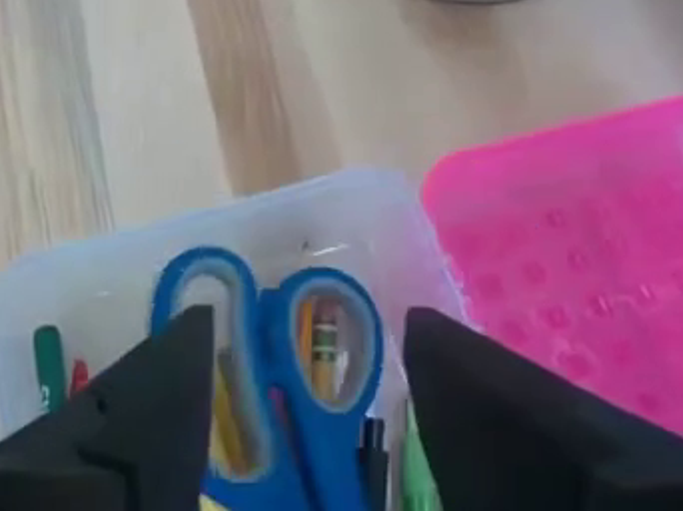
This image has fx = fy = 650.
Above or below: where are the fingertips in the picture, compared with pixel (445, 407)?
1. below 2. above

2. above

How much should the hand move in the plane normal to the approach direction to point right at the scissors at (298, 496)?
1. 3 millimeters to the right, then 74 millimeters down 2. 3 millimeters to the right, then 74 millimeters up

1. 3 millimeters to the right, then 74 millimeters down

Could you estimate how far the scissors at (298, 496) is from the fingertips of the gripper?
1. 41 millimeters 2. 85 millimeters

2. 85 millimeters

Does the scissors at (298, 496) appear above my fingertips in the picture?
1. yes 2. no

2. no

